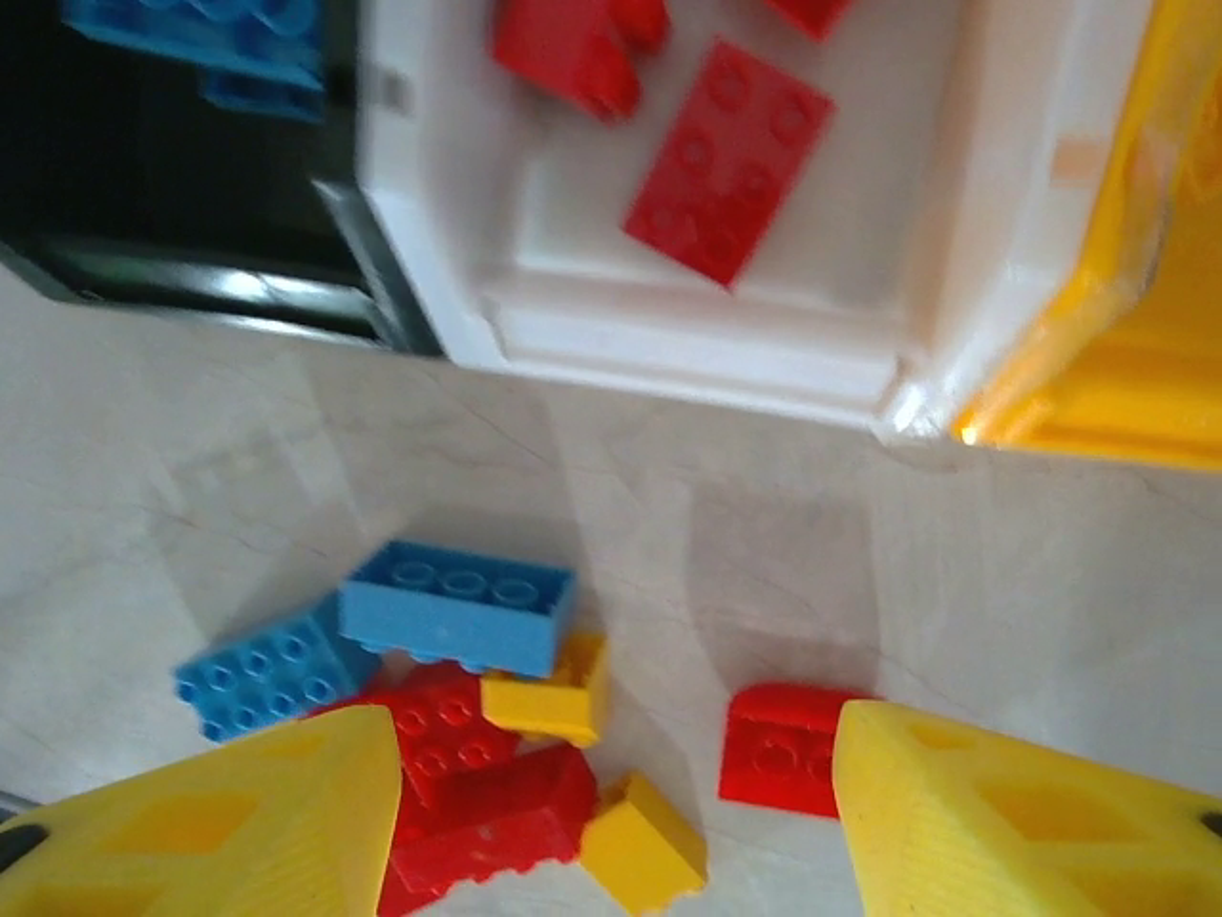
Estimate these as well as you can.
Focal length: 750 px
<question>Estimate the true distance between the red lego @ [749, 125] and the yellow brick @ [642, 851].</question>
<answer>22 centimeters</answer>
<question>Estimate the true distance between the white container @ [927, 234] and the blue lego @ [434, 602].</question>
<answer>16 centimeters</answer>
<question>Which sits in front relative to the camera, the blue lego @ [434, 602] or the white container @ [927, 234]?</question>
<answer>the white container</answer>
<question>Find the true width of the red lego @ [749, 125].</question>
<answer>3 centimeters</answer>
